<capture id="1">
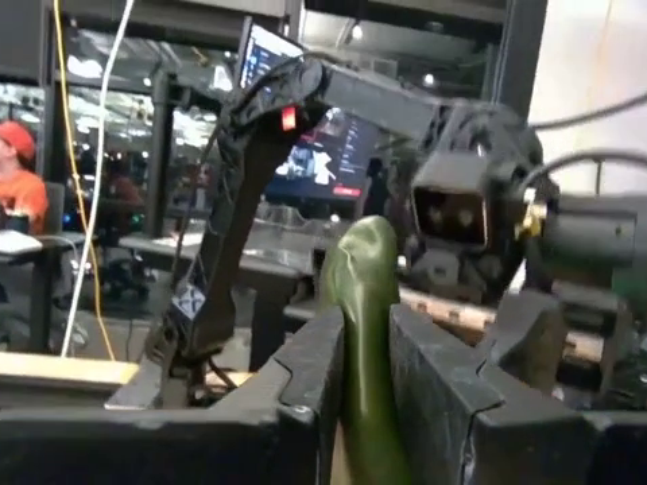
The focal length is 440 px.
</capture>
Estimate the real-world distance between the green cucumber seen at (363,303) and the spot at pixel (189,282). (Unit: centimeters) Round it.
45 centimetres.
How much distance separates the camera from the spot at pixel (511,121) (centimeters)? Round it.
32 centimetres.
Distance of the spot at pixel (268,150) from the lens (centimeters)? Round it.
47 centimetres.
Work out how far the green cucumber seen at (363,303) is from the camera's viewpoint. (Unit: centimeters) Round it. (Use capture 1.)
10 centimetres.
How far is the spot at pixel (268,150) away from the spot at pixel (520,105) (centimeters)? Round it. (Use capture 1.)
28 centimetres.
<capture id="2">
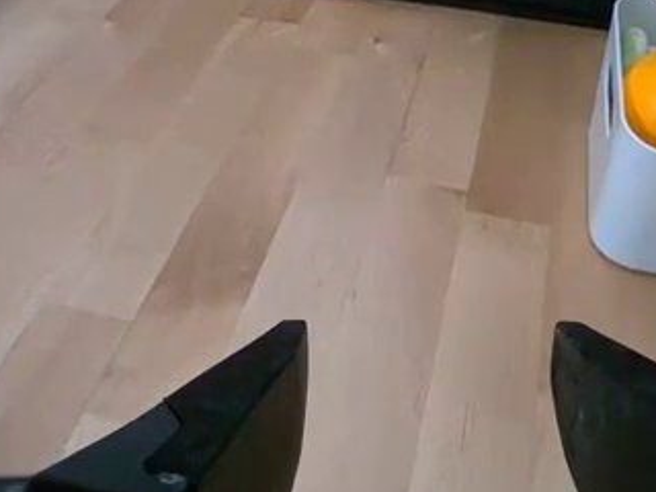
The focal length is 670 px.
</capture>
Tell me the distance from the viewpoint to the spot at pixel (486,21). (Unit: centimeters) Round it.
47 centimetres.
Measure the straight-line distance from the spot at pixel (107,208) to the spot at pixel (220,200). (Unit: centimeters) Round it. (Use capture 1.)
309 centimetres.
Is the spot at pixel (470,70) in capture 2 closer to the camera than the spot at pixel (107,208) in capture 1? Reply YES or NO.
YES.
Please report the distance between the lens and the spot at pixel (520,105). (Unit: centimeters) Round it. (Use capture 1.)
48 centimetres.
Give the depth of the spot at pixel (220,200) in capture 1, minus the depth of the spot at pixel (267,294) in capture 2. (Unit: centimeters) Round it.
16 centimetres.
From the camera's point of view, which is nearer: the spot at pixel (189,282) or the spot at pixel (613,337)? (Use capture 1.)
The spot at pixel (613,337).
